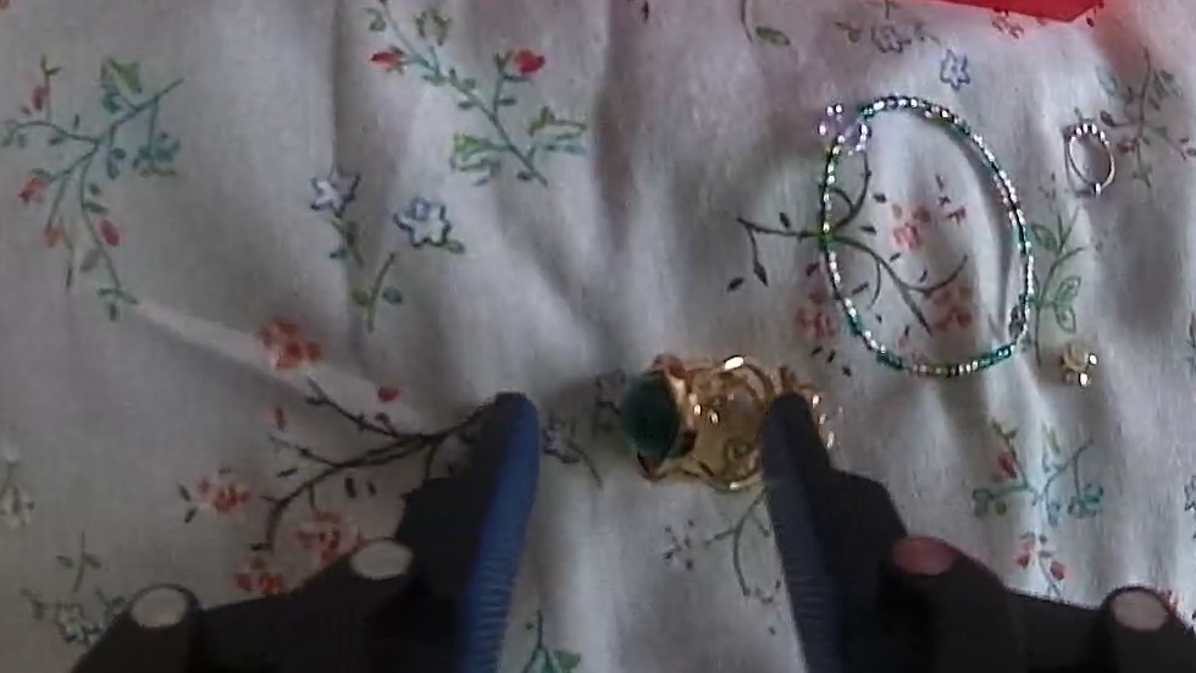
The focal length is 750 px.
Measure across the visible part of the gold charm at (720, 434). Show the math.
True size ≈ 2.4 cm
Edges: (720, 490), (722, 360)
Size in pixels = sqrt((722 - 720)^2 + (490 - 360)^2) = 130 px
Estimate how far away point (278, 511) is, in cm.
11.3
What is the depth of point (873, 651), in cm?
6.7
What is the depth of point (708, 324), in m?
0.14
